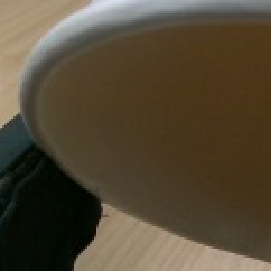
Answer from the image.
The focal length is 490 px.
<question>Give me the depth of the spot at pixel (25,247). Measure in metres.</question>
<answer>Around 0.081 metres.</answer>
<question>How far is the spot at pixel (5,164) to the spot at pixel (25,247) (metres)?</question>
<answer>Around 0.013 metres.</answer>
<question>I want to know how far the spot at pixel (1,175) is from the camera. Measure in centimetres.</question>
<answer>Around 7.8 centimetres.</answer>
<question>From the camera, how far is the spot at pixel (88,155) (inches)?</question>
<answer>Around 3.0 inches.</answer>
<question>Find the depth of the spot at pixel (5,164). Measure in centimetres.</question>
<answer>Around 8.0 centimetres.</answer>
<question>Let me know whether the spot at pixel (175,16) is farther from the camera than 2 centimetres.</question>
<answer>Yes.</answer>
